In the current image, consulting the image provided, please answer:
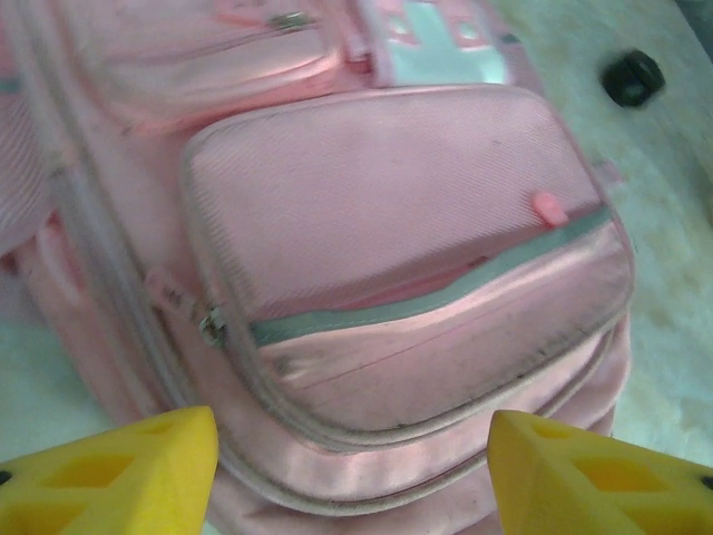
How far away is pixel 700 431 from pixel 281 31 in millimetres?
425

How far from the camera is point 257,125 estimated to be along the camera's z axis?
0.587 ft

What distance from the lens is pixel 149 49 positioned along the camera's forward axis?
19.0cm

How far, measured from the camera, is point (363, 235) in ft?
0.580

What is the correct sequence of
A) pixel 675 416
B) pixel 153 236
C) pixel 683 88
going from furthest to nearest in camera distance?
pixel 683 88, pixel 675 416, pixel 153 236

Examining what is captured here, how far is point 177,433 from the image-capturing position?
7.8 cm

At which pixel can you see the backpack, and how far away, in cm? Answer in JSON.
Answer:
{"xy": [390, 223], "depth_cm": 18.2}

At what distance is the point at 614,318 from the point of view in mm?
208

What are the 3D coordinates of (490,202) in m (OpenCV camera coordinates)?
(0.066, -0.032, 0.205)

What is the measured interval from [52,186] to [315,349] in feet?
0.418

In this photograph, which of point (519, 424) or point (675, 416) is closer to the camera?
point (519, 424)

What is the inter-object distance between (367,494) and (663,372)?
1.031ft

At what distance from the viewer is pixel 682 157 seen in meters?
0.478

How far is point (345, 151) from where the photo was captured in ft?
0.620

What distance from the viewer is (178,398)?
6.41 inches

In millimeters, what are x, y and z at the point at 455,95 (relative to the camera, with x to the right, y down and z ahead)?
(56, -92, 229)

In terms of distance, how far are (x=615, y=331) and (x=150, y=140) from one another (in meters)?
0.268

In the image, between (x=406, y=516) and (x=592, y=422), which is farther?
(x=592, y=422)
